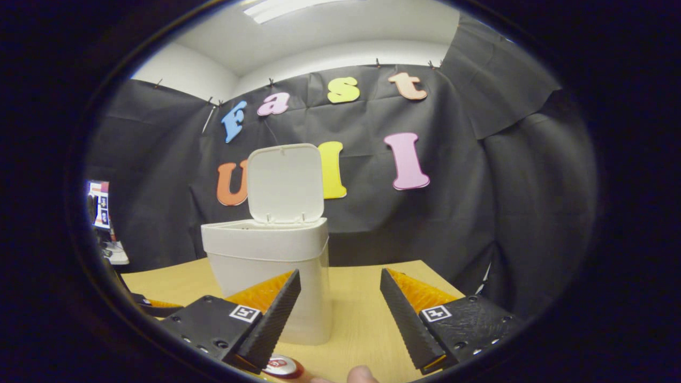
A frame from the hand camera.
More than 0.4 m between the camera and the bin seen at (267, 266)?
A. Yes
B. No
B. No
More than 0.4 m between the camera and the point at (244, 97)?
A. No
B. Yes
B. Yes
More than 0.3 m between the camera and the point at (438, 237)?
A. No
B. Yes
B. Yes
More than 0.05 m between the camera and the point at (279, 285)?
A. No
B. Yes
B. Yes
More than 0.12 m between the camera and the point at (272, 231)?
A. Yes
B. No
A. Yes
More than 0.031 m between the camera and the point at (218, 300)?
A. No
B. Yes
B. Yes
